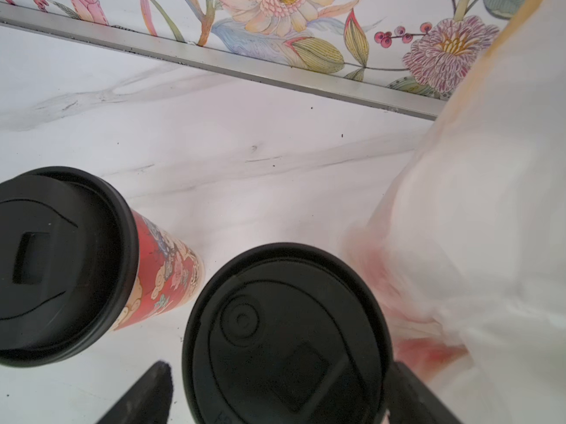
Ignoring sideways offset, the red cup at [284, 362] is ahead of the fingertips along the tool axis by 12 mm.
